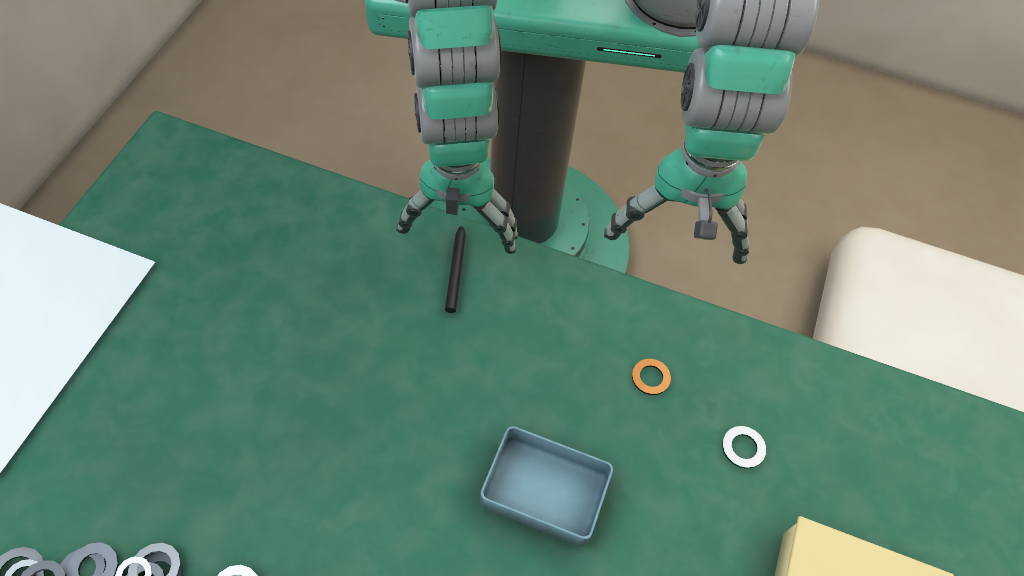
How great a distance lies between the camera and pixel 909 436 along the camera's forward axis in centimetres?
110.6

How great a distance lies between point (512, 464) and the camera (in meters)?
1.055

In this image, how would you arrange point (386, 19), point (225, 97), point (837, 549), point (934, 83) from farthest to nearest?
point (934, 83) > point (225, 97) > point (386, 19) > point (837, 549)

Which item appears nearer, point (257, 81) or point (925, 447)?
point (925, 447)

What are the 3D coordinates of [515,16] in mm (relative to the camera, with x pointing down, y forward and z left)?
(-423, 1305, -5)

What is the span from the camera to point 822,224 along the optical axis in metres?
2.205

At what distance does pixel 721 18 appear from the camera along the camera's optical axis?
69.7 cm

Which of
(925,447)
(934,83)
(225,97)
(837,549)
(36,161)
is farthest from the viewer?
(934,83)

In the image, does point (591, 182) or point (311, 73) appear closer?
point (591, 182)

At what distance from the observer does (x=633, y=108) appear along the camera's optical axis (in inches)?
93.78

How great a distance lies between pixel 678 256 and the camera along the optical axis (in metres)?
2.129

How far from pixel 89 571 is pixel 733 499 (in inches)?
30.39

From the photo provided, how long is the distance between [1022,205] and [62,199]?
2527 mm

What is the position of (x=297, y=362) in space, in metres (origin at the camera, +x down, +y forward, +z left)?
(0.099, 1.115, 0.286)

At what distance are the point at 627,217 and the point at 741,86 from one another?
24.0cm

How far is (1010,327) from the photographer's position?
185.9 centimetres

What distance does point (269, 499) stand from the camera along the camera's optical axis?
102.0 cm

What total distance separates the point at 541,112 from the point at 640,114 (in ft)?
2.881

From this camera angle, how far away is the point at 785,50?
2.352 feet

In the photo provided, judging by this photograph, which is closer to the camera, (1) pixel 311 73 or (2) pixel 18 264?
(2) pixel 18 264

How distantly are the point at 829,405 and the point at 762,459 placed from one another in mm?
131

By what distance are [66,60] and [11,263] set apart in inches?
44.76

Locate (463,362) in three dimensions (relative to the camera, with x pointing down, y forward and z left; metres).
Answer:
(0.100, 1.128, 0.065)
